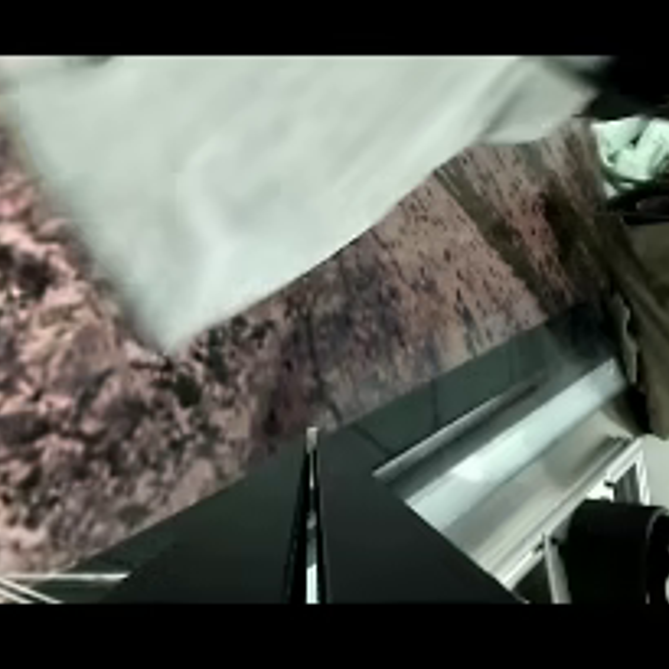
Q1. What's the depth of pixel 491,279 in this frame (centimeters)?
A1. 67.4

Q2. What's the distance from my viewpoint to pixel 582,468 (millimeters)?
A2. 801

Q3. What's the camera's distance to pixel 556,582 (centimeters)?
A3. 70.8

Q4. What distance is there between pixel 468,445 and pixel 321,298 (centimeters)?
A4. 21.2

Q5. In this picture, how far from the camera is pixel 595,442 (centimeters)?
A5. 83.4

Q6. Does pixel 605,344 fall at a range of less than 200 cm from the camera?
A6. yep

